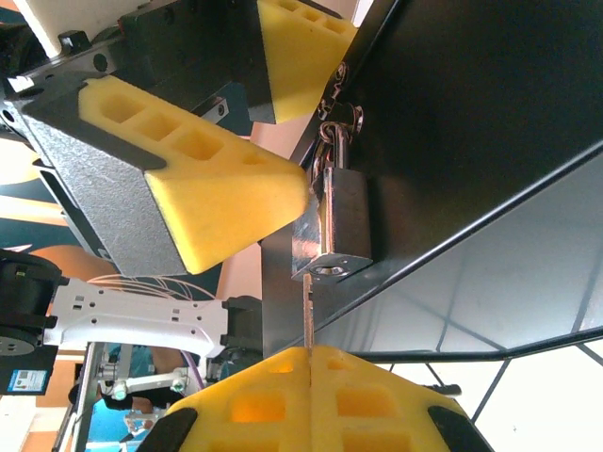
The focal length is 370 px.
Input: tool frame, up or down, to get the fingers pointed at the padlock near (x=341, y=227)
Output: up
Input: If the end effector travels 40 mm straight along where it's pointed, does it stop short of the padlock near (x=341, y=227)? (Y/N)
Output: N
